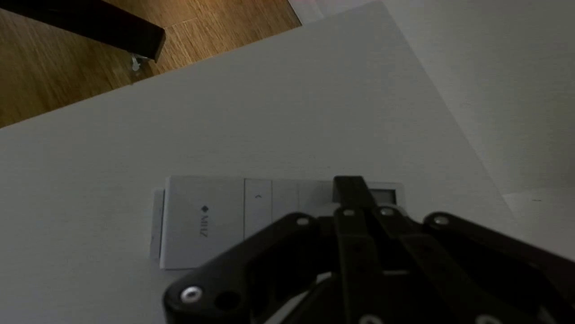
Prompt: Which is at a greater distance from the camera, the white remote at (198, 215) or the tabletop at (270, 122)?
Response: The tabletop.

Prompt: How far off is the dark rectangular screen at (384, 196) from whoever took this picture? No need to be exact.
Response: About 19 cm.

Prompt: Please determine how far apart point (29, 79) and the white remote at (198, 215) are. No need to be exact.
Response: About 80 cm.

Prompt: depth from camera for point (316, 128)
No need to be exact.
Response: About 20 cm.

